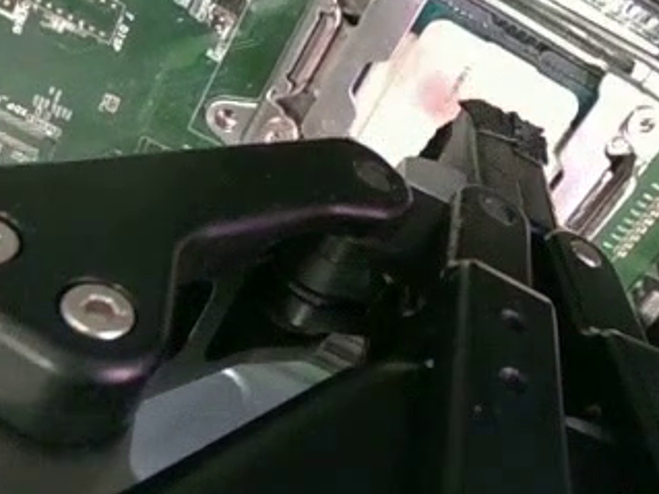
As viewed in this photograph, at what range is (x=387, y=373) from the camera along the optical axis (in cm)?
8.6

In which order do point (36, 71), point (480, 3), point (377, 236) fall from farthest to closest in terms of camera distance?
point (36, 71) > point (480, 3) > point (377, 236)

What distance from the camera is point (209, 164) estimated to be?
0.10 metres

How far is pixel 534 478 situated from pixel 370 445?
0.60 inches

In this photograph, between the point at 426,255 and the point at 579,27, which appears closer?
the point at 426,255

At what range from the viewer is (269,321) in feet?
0.36

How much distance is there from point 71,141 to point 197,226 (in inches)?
5.19

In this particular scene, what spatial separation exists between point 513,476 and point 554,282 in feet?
0.16

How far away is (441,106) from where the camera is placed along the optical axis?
0.583 feet

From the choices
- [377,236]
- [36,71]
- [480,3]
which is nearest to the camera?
[377,236]

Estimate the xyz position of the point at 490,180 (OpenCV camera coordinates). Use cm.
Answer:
(2.7, -1.1, 13.4)

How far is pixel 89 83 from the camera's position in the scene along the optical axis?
19.7 cm

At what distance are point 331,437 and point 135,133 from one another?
142 mm

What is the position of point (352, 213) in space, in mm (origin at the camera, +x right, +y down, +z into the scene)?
(3, -4, 103)

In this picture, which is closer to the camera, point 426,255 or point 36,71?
point 426,255

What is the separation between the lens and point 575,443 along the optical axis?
3.44 inches

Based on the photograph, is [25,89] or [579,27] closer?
[579,27]

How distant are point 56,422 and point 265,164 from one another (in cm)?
4.2

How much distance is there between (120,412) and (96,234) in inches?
0.69

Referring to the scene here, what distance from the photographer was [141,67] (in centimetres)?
19.3

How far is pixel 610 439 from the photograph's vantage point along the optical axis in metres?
0.09

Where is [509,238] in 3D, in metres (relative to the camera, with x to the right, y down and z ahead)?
(0.025, -0.001, 0.114)

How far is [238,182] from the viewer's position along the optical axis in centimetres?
9.6
